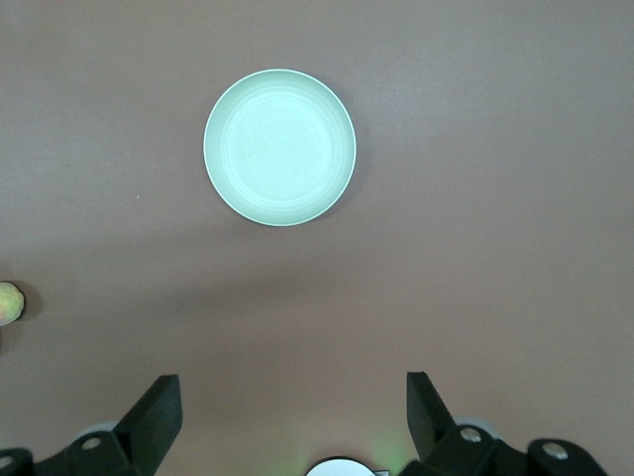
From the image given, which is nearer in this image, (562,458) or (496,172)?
(562,458)

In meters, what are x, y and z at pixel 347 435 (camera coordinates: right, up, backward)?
(0.050, -0.356, -0.692)

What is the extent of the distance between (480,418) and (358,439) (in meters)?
0.22

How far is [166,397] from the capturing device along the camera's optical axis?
0.13 metres

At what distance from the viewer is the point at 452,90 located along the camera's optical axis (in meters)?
0.56

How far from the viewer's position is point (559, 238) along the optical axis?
0.60 meters

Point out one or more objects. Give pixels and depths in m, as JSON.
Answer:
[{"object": "green plate", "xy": [278, 146], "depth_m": 0.579}]

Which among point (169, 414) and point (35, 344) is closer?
point (169, 414)

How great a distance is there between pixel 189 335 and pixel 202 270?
0.12 meters

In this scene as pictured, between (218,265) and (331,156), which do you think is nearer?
(331,156)

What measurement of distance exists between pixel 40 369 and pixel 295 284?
19.44 inches

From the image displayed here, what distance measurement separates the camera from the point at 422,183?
1.929 ft

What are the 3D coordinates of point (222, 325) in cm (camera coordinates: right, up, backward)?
(-16.5, -14.7, -65.2)

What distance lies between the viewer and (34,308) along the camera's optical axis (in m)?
0.66

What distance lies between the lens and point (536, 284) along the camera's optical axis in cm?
61.6

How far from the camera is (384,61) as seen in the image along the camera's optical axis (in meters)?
0.55

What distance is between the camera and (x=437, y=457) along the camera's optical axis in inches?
3.71

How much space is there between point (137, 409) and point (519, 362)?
0.68 meters
